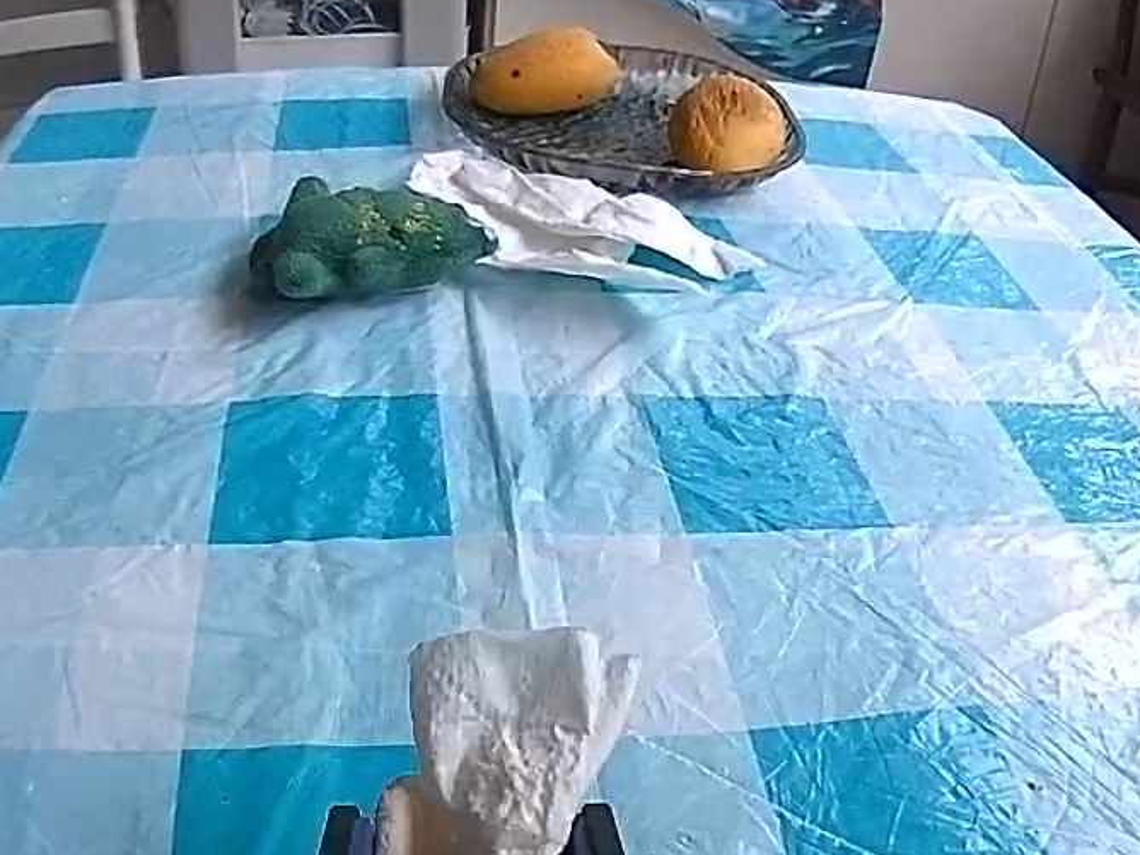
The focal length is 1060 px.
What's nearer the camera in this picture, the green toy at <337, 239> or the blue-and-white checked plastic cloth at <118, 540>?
blue-and-white checked plastic cloth
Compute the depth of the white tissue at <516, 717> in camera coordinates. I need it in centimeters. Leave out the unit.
12.8
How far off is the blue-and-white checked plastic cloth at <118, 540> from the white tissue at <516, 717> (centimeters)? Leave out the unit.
13.4
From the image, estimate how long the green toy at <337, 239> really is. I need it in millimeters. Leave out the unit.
69
